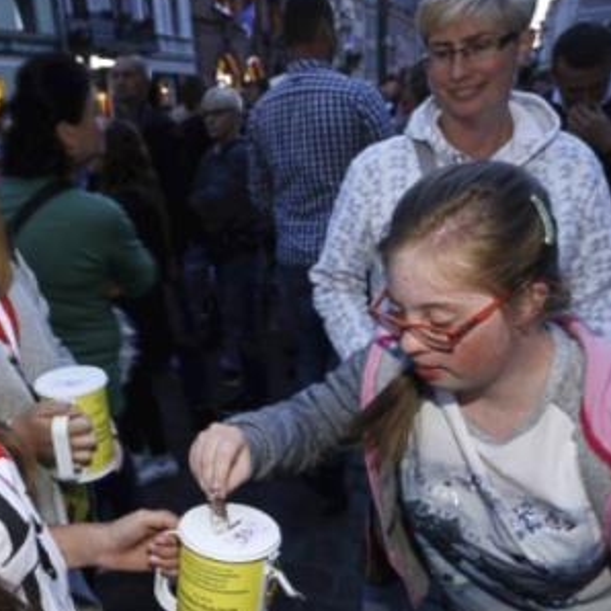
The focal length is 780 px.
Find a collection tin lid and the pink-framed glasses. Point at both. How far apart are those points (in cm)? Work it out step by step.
Collection tin lid: pixel (234, 536), depth: about 77.9 cm
Pink-framed glasses: pixel (427, 329), depth: about 81.5 cm
Offset in the image plane: about 28.9 cm
Depth offset = 81.5 - 77.9 = 3.6 cm
Total distance = sqrt(offset in the image plane^2 + depth offset^2) = sqrt(28.9^2 + 3.6^2) = 29.1 cm
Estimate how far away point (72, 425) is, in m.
0.97
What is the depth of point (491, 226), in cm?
78.7
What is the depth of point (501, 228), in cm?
78.9
